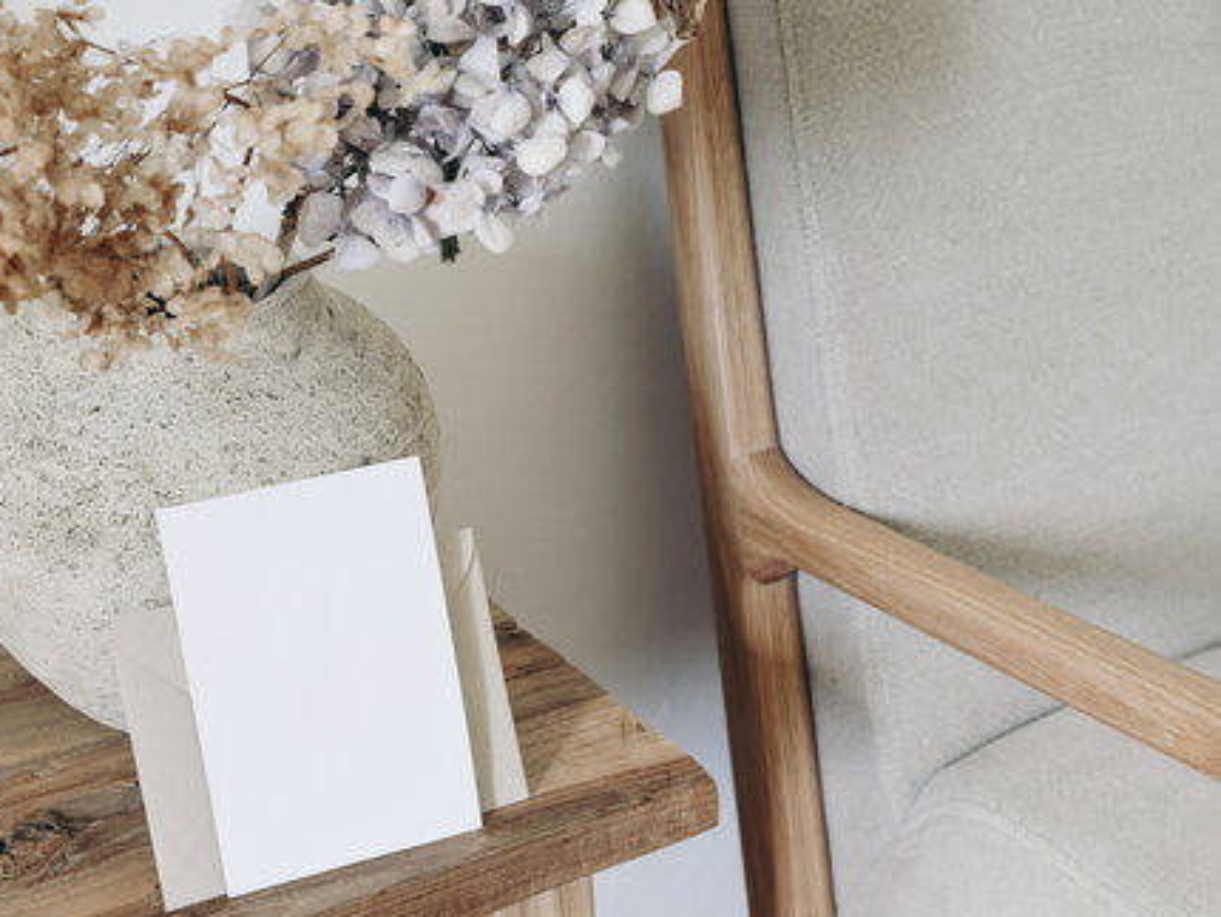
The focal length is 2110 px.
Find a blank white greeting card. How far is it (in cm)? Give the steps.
Pixel: (322, 674)
Edge pixels: (299, 486), (345, 861)
Size in pixels = √((345 - 299)² + (861 - 486)²) = 378 px
Real size ≈ 17.9 cm
Distance = focal length × real size / size in pixels = 2110 × 17.9 / 378 = 99.9 cm
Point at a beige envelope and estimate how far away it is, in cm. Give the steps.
Pixel: (183, 736)
Edge pixels: (137, 767), (501, 662)
Size in pixels = √((501 - 137)² + (767 - 662)²) = 379 px
Real size ≈ 18.0 cm
Distance = focal length × real size / size in pixels = 2110 × 18.0 / 379 = 100.2 cm
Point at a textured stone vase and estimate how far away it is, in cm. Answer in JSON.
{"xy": [143, 452], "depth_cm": 100.4}
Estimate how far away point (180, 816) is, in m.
1.001
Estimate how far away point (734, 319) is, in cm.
130.4
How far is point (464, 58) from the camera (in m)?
0.929
